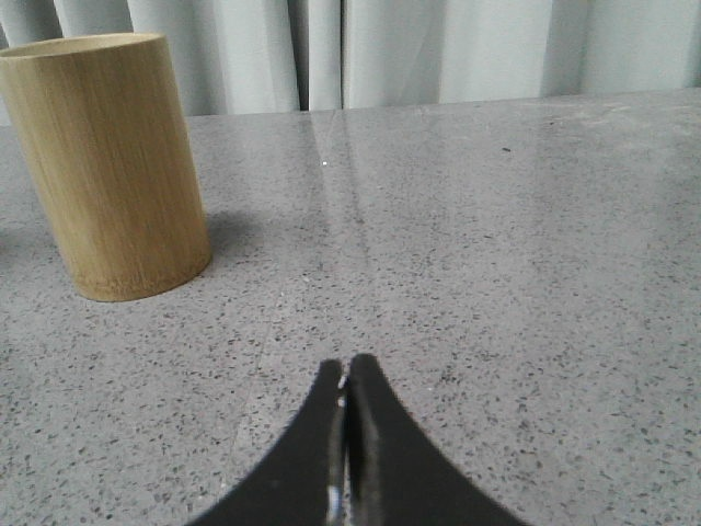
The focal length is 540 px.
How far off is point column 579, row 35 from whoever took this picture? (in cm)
In this image, the depth of point column 579, row 35 is roughly 62.2 cm.
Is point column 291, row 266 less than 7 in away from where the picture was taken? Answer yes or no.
no
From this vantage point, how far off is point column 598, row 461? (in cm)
Point column 598, row 461 is at a depth of 18.4 cm.
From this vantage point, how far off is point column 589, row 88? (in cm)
The distance from the camera to point column 589, row 88 is 65.2 cm.
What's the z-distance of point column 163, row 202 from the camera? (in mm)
Point column 163, row 202 sits 282 mm from the camera.
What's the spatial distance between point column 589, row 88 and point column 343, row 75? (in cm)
The direct distance between point column 589, row 88 and point column 343, row 75 works out to 29.6 cm.
